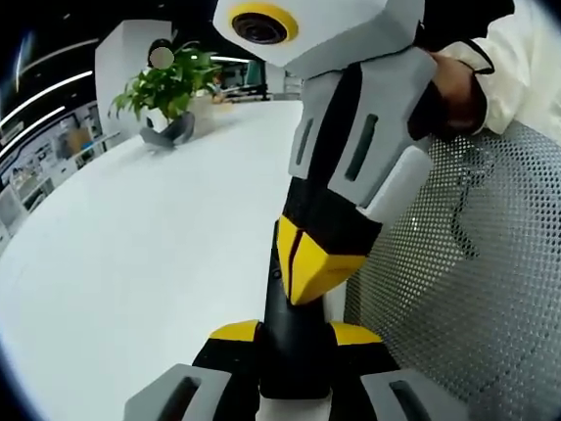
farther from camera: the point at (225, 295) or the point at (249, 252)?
Of the pair the point at (225, 295) and the point at (249, 252), the one farther out is the point at (249, 252).

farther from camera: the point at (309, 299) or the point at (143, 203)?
Of the pair the point at (309, 299) and the point at (143, 203), the one farther out is the point at (143, 203).

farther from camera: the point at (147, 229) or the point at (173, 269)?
Of the pair the point at (147, 229) and the point at (173, 269), the one farther out is the point at (147, 229).

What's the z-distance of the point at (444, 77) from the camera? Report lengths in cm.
From where the picture was taken, the point at (444, 77) is about 5.9 centimetres away.

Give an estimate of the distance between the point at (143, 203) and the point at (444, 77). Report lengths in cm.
The real-world distance between the point at (143, 203) and the point at (444, 77) is approximately 36.2 centimetres.

